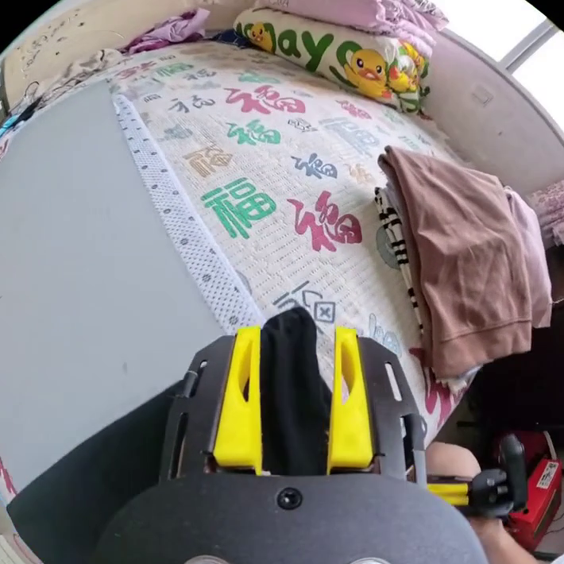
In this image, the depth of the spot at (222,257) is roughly 28 centimetres.
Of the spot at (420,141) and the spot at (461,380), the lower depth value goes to the spot at (461,380).
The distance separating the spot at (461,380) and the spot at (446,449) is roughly 14 centimetres.
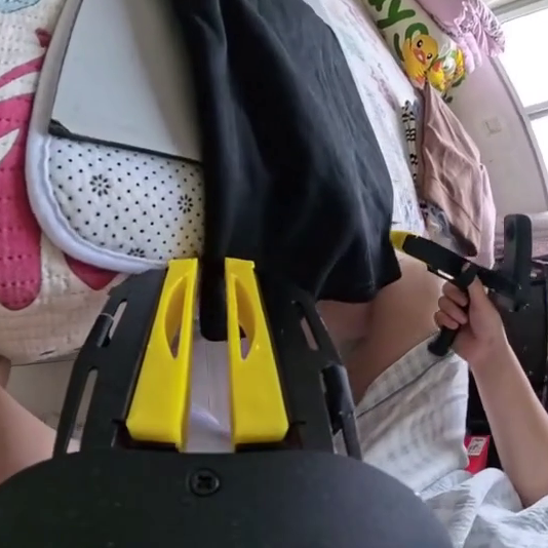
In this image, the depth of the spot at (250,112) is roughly 19 centimetres.
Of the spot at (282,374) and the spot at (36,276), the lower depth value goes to the spot at (282,374).
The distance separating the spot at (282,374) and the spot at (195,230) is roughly 13 centimetres.
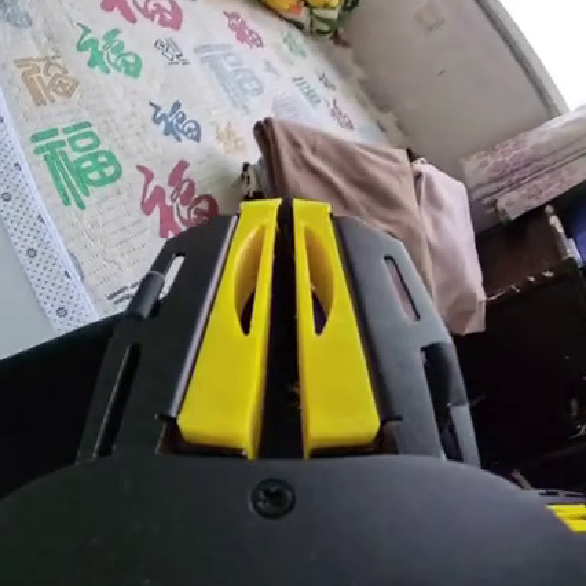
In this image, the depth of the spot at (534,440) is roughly 102 centimetres.
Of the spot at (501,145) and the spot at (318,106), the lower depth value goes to the spot at (318,106).
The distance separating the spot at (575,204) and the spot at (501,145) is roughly 34 centimetres.
